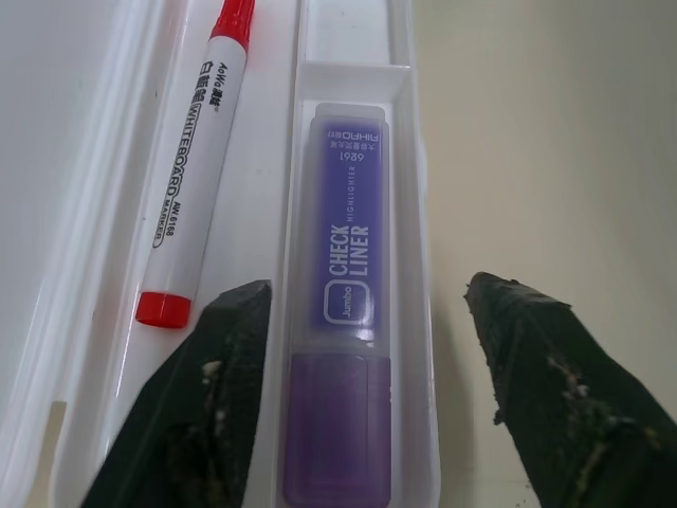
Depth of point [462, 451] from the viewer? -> about 0.114 metres
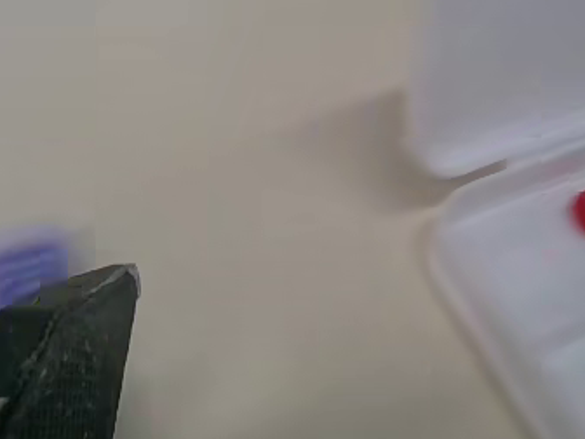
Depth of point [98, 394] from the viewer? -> about 0.085 metres
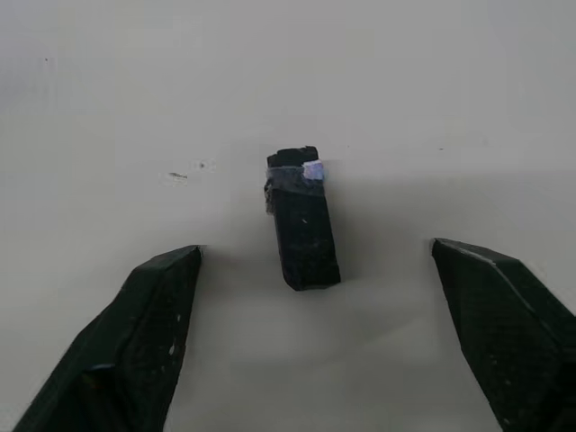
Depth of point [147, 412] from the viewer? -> about 0.067 metres
